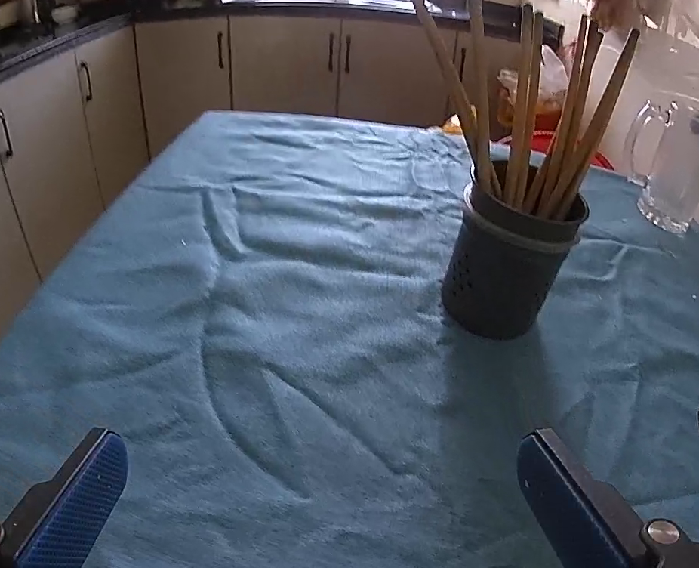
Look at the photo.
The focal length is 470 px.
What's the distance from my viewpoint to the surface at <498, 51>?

about 130.8 centimeters

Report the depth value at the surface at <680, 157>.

about 44.4 centimeters

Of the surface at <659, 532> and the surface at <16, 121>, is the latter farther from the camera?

yes

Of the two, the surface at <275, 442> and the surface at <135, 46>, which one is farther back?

the surface at <135, 46>

